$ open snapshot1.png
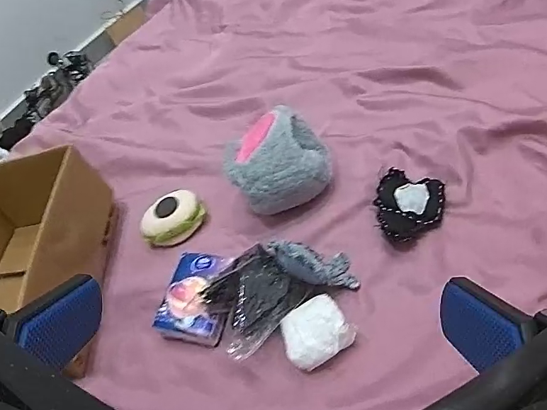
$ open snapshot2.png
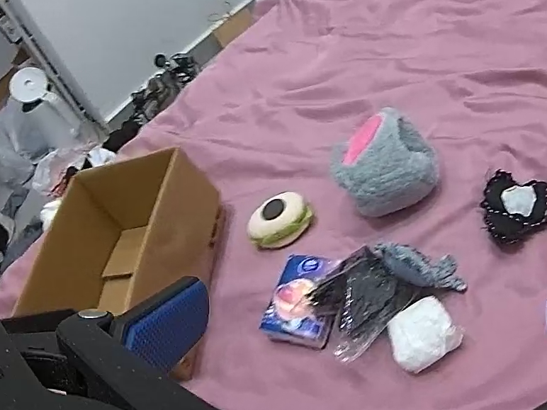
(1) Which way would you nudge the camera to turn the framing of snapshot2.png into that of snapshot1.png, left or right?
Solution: right
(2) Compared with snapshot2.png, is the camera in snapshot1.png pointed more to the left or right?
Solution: right
